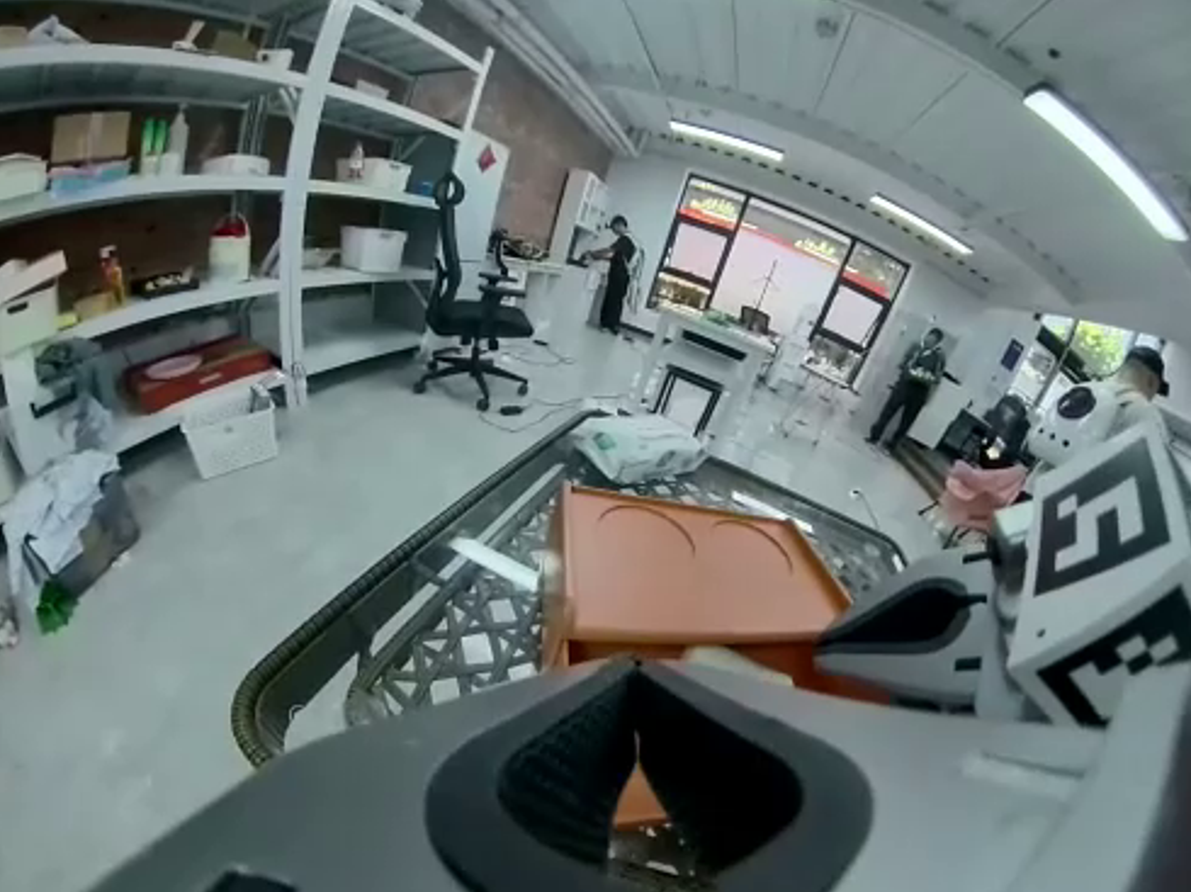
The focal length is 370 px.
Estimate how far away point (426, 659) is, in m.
0.228
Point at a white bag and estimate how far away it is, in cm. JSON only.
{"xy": [640, 448], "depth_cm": 46.7}
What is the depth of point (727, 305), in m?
4.977
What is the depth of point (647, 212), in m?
4.633
